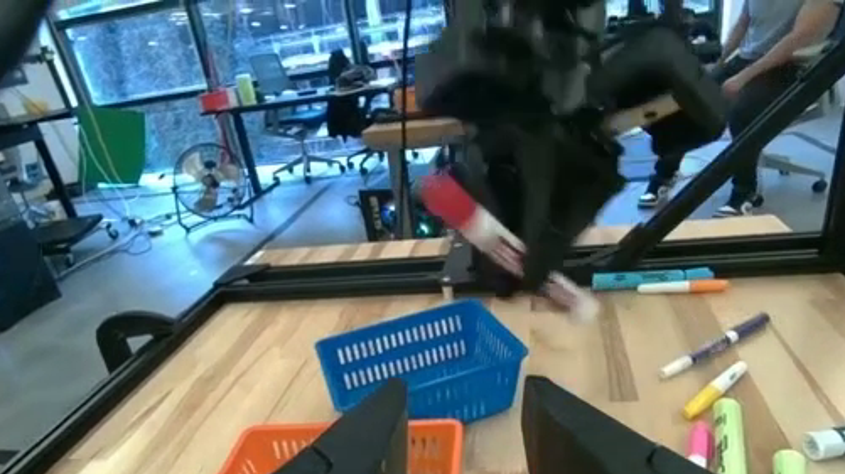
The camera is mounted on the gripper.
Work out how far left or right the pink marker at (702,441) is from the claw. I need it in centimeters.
18.4 right
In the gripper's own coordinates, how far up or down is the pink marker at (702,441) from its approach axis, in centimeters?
15.7 down
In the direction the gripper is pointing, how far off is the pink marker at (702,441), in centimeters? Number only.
22.4
